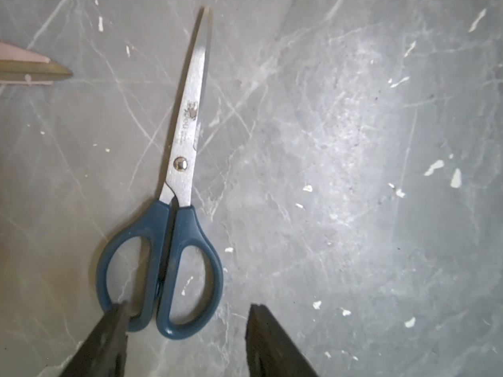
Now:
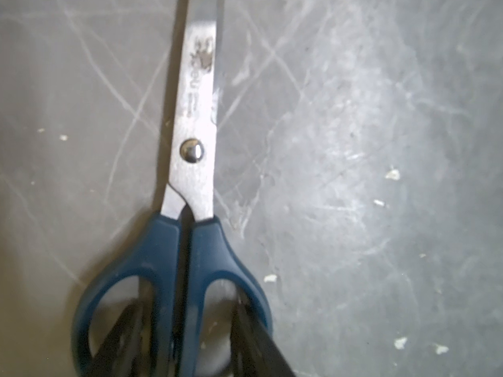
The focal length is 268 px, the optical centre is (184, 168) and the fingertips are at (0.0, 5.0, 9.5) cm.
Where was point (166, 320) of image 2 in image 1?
[155, 268]
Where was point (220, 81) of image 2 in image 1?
[201, 124]
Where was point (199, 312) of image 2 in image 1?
[177, 264]
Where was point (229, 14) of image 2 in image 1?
[208, 87]
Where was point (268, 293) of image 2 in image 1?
[225, 259]
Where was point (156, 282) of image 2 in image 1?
[152, 242]
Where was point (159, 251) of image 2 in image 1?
[155, 222]
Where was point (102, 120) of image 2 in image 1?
[131, 141]
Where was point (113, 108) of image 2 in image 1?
[138, 135]
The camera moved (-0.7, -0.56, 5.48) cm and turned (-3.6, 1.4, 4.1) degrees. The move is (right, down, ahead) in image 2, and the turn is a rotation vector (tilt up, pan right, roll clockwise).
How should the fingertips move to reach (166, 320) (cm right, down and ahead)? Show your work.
In image 1: (155, 268)
Lens distortion: small
With the camera's turn undone = (155, 268) rotated by (3.6, -1.4, -4.1) degrees = (156, 251)
Shift in y = 251 - 320 = -69 px
Pixels from centre = 251 - 168 = 83 px
Depth = (focal length × move down - pixels from centre × move ahead) / shift = (268 × (-0.56) - 83 × 5.48) / (-69) = (-150.08 - 454.84) / (-69) = -604.92 / (-69) = 8.8 cm
Right of the camera ≈ -0.6 cm
Down from the camera ≈ 4.7 cm
From the fingertips = (right, down, depth) - fingertips = (-0.6, 4.7, 8.8) - (0.0, 5.0, 9.5) = (-0.6, -0.3, -0.7) cm
Between the fingers? yes
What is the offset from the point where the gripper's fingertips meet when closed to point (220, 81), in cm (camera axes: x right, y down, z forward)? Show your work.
In image 1: (201, 124)
Lens distortion: small
With the camera's turn undone = (201, 124) rotated by (3.6, -1.4, -4.1) degrees = (191, 106)
Shift in x = 191 - 220 = -29 px
Pixels from centre = 191 - 184 = 7 px
Depth = (focal length × move right - pixels from centre × move ahead) / shift = (268 × (-0.7) - 7 × 5.48) / (-29) = (-187.6 - 38.36) / (-29) = -225.96 / (-29) = 7.8 cm
Right of the camera = (x - centre x) × depth / focal length = (220 - 184) × 7.8 / 268 = 1.0 cm
Down from the camera = (y - centre y) × depth / focal length = (81 - 168) × 7.8 / 268 = -2.5 cm
From the fingertips = (right, down, depth) - fingertips = (1.0, -2.5, 7.8) - (0.0, 5.0, 9.5) = (1.0, -7.5, -1.7) cm
Between the fingers? no
